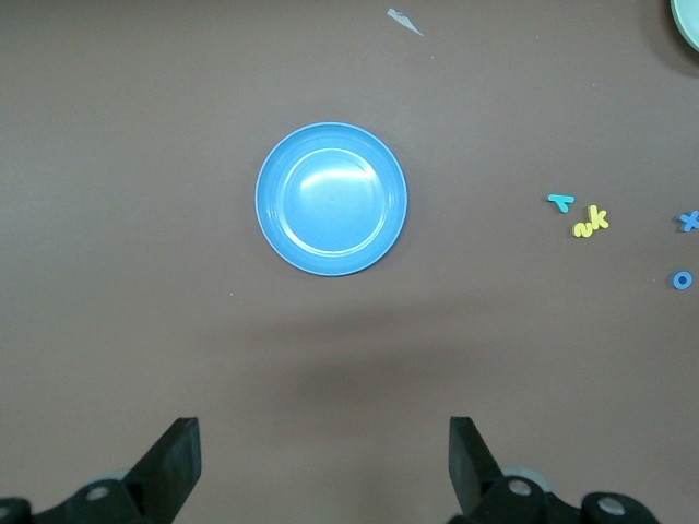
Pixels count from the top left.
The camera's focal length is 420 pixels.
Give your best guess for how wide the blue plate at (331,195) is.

19.6 centimeters

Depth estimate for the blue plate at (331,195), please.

56.5 centimeters

